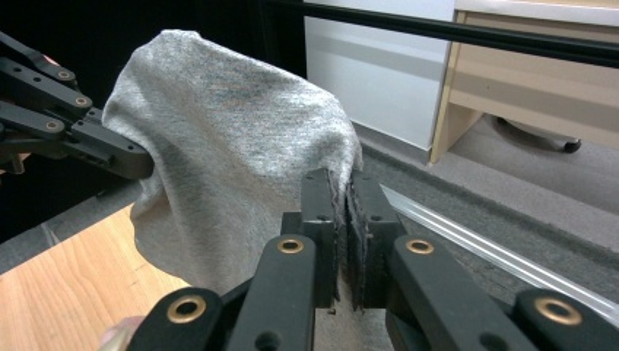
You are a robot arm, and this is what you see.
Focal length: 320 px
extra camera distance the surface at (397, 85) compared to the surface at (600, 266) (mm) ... 364
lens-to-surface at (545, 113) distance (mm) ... 1066
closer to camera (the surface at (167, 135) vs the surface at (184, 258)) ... surface at (167, 135)
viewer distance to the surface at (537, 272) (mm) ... 1020
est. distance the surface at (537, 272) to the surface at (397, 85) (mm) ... 870
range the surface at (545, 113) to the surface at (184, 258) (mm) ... 1257
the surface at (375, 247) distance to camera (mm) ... 75
